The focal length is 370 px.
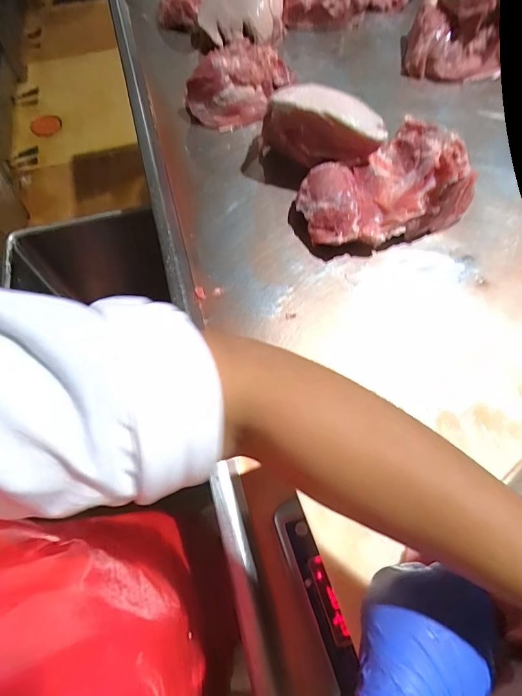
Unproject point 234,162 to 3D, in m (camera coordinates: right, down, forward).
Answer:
(-0.056, -0.392, 0.788)

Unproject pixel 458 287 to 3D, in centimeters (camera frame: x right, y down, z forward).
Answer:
(34.5, -10.6, 65.0)

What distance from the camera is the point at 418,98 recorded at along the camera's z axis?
0.90 m

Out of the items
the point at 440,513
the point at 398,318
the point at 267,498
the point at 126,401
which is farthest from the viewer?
the point at 398,318

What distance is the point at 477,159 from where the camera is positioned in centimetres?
78.6

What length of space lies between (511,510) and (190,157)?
2.737ft

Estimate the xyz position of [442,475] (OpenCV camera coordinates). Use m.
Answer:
(0.095, 0.067, 0.194)

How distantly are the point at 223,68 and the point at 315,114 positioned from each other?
10.53 inches

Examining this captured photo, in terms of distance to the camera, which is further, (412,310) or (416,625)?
(412,310)

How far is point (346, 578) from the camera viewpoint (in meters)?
0.35

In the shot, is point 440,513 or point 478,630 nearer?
point 440,513

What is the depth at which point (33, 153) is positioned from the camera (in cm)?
191.9

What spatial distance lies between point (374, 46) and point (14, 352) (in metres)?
1.16

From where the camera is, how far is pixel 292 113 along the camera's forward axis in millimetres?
653

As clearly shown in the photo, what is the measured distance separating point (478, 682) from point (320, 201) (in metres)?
0.62

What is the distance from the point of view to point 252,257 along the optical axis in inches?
26.79

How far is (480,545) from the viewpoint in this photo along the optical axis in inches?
7.34

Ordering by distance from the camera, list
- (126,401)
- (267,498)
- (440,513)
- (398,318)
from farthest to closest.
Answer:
(398,318) > (267,498) > (440,513) > (126,401)

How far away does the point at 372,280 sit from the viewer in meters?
0.66

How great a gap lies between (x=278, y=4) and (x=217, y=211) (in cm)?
57.3

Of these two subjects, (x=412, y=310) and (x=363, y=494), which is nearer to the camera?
(x=363, y=494)

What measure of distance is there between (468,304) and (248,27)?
2.489 feet

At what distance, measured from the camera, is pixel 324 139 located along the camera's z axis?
66.7cm
